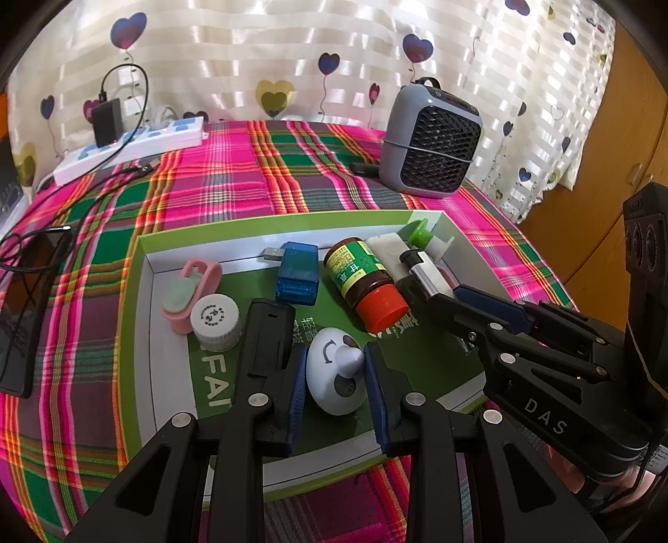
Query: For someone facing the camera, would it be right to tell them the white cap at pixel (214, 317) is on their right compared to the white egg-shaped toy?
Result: yes
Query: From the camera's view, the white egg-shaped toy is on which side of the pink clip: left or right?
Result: right
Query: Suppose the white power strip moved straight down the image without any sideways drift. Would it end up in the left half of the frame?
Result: yes
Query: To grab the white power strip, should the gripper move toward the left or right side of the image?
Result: left
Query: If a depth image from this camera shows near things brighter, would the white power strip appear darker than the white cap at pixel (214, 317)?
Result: yes
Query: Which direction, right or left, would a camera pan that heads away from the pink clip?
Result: right
